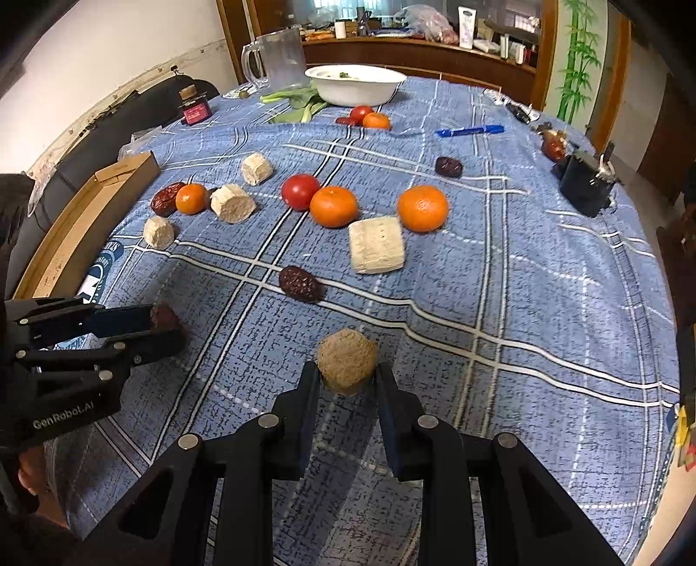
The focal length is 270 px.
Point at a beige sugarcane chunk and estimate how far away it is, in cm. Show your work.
Location: (347, 365)
Endpoints: (335, 391), (356, 330)
Size in pixels = sqrt((356 - 335)**2 + (391 - 330)**2) = 65 px
Actual size ~ 2.9 cm
Depth = focal length * actual size / size in pixels = 270 * 2.9 / 65 = 12.0 cm
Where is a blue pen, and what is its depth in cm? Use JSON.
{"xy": [470, 130], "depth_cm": 26.3}
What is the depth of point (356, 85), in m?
0.269
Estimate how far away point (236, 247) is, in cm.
19.1
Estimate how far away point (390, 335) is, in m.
0.143
